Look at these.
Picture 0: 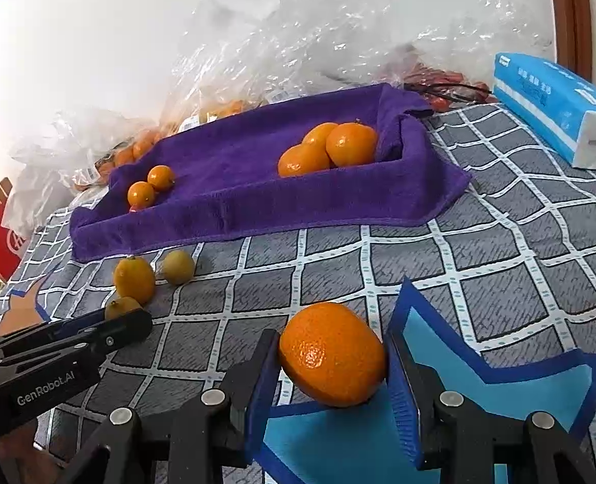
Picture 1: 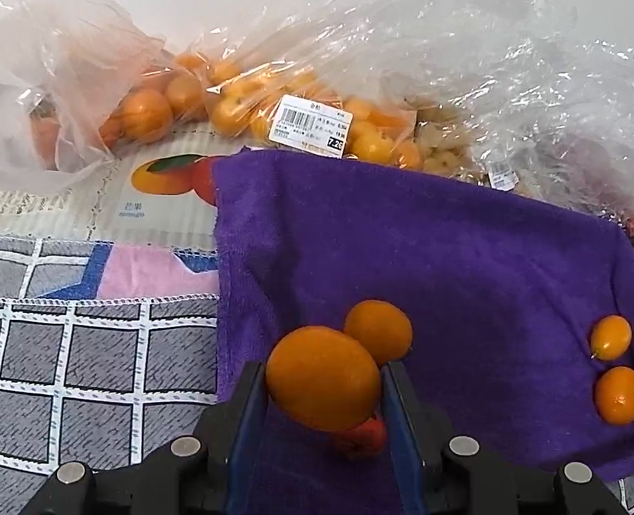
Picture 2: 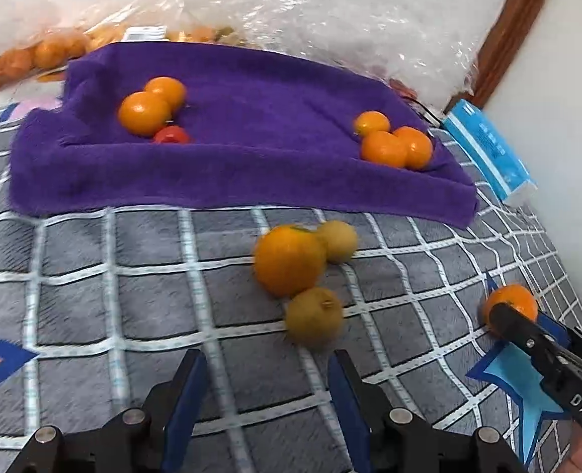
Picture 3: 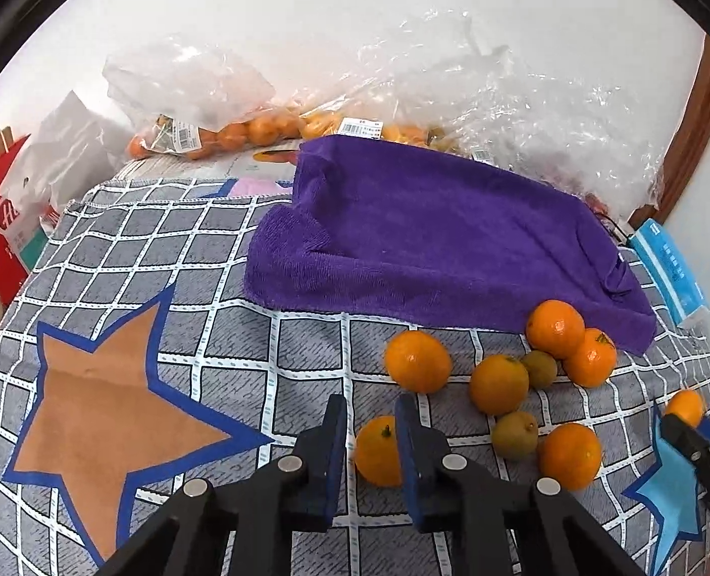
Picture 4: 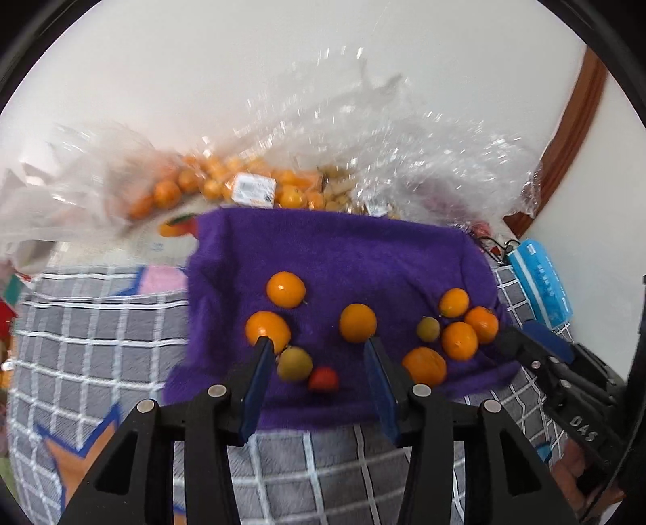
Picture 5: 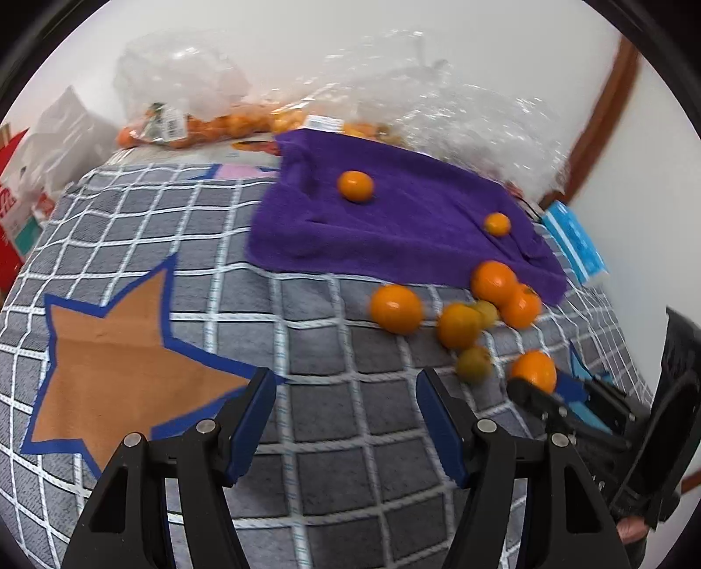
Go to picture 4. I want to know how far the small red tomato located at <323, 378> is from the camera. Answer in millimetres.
177 millimeters.

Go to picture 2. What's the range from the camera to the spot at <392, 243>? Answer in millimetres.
212 millimeters.

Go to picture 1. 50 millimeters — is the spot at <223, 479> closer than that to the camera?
No.

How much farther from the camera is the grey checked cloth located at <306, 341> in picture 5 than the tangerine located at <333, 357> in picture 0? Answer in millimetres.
64 millimeters.

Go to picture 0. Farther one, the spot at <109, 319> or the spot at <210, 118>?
The spot at <210, 118>.

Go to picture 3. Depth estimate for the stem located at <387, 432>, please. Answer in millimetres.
118 millimeters.

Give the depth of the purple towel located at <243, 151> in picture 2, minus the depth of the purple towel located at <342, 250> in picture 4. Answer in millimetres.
-125 millimeters.

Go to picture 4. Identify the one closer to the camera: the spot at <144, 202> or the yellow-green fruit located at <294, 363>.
The yellow-green fruit located at <294, 363>.

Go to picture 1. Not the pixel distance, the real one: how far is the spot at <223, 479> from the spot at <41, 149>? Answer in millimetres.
223 millimeters.

